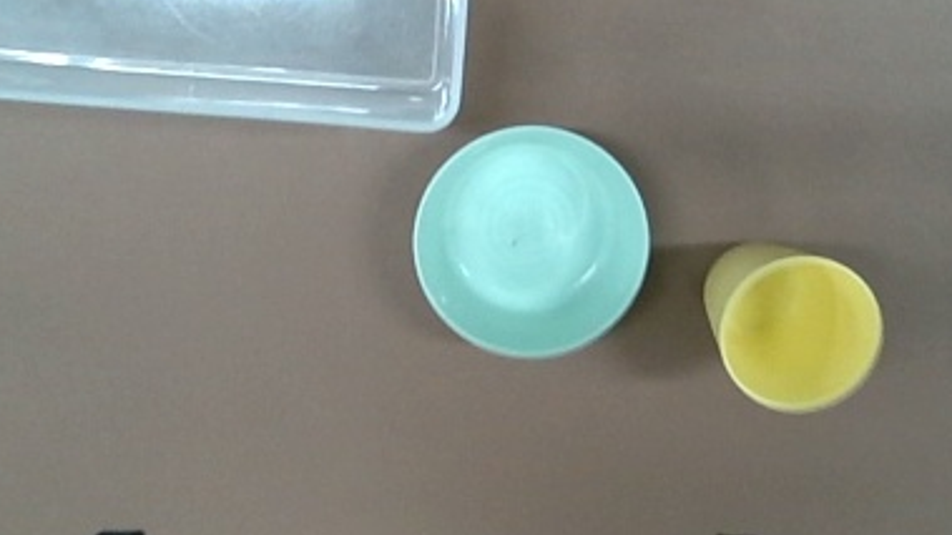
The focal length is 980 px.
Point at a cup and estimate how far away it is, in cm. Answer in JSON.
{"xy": [797, 322], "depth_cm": 52.6}
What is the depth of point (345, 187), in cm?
53.2
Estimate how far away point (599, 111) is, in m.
0.526
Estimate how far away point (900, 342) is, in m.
0.552
